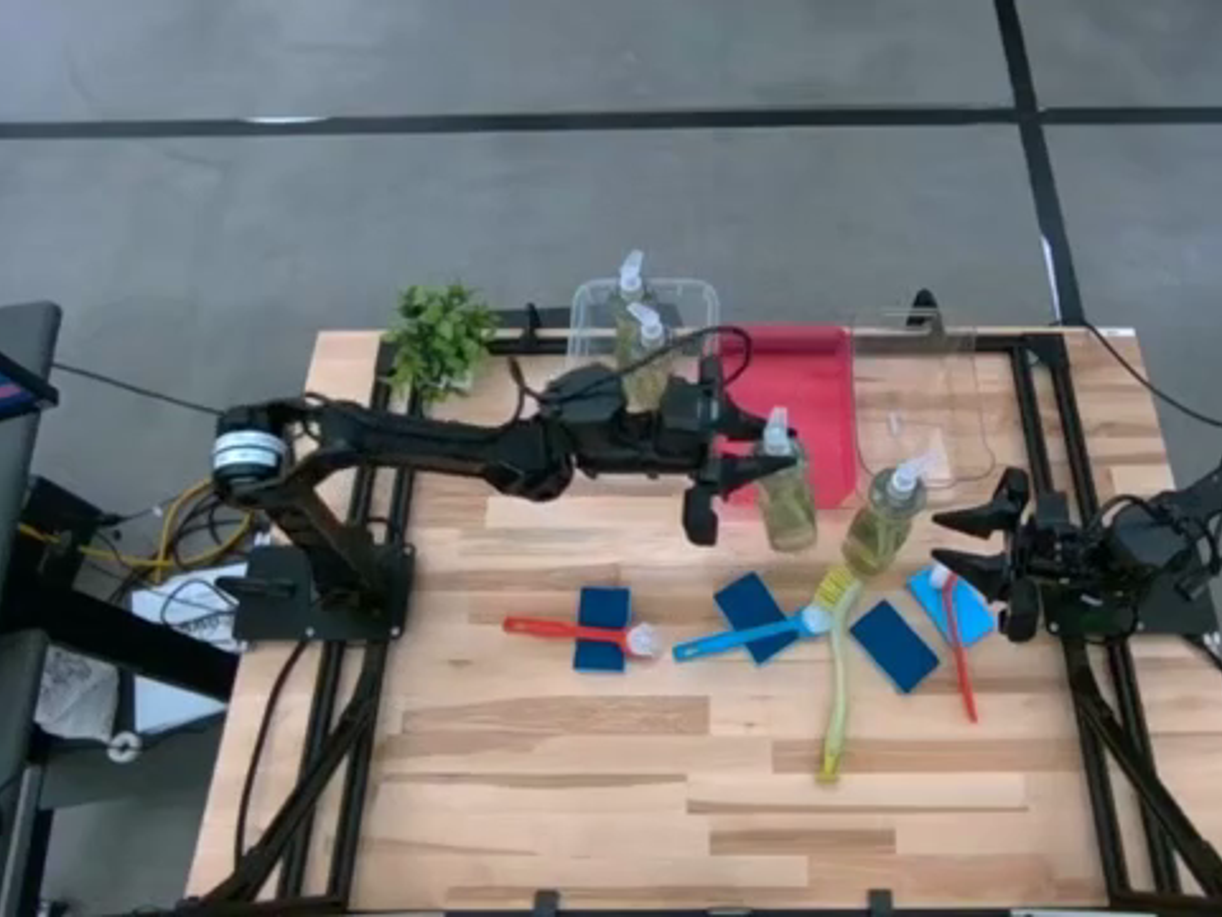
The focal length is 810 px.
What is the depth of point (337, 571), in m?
0.889
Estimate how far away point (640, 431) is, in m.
0.769
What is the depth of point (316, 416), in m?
0.684
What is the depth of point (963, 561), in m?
0.836
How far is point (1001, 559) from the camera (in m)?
0.820
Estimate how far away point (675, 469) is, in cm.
77.5
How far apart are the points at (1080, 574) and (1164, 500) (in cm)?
13.3
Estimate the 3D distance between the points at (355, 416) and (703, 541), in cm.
32.5
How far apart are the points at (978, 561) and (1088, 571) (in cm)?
11.1
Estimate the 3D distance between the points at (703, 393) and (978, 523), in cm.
33.5
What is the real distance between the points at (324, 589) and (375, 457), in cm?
30.2
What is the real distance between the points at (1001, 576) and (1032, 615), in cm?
4.8
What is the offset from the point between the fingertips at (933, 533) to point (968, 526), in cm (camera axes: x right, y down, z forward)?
4.4, -0.7, 1.8
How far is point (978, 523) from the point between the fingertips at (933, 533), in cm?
5.6
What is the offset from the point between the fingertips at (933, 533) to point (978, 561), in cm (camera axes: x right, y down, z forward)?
3.8, 2.6, -3.4
